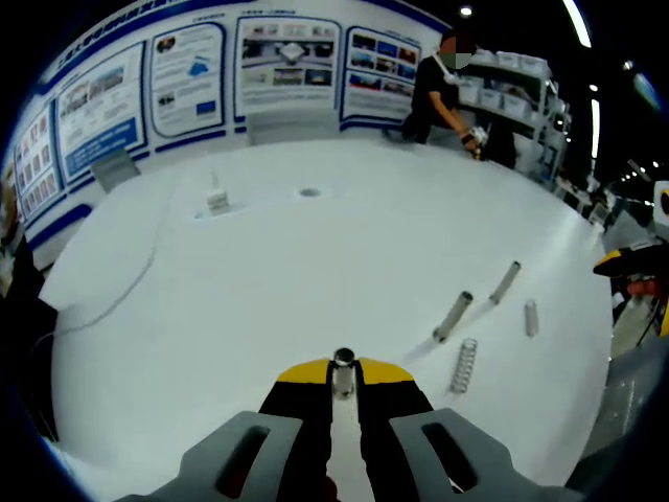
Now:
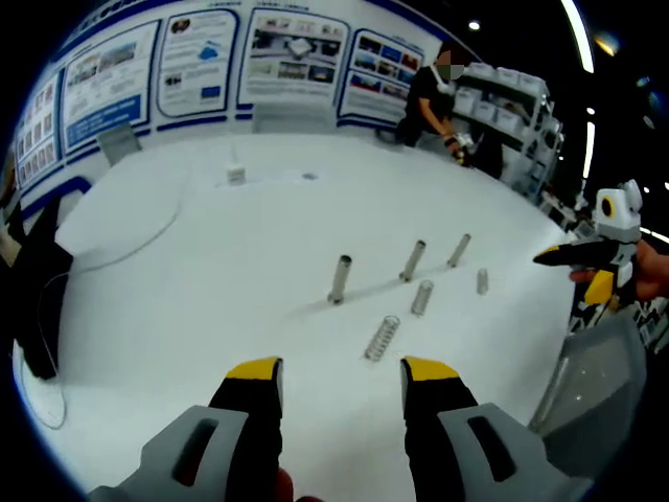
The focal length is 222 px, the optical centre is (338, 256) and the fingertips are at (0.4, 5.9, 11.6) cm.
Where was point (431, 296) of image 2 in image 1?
[476, 355]
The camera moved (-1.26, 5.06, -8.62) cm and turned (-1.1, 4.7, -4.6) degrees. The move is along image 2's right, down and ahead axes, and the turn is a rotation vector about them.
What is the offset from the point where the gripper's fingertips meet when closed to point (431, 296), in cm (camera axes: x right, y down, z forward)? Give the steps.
Same point in image 1: (476, 355)
Lens distortion: too large to triangulate
Depth by eye ≈ 26.4 cm
Right of the camera ≈ 11.9 cm
Down from the camera ≈ 5.2 cm
Offset = (right, down, depth) - fingertips = (11.9, 5.2, 26.4) - (0.4, 5.9, 11.6) = (11.5, -0.7, 14.8) cm
Between the fingers? no
